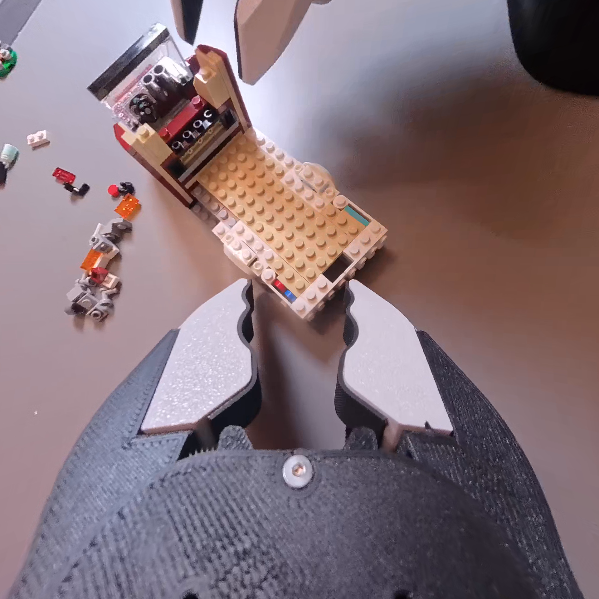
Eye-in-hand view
The actual distance between the dark red cab located at (181,123) and the Lego truck located at (275,214) is close to 66 mm.
The distance between the lens and the Lego truck located at (275,214) is 141 mm.
Looking through the camera, the dark red cab located at (181,123) is about 131 mm away.
The straight-line distance between the spot at (109,232) and the spot at (506,415) is 257 mm.
The spot at (275,271) lies at a distance from the spot at (508,574) of about 121 mm.
The spot at (284,469) and the spot at (559,249) are 178 mm apart.
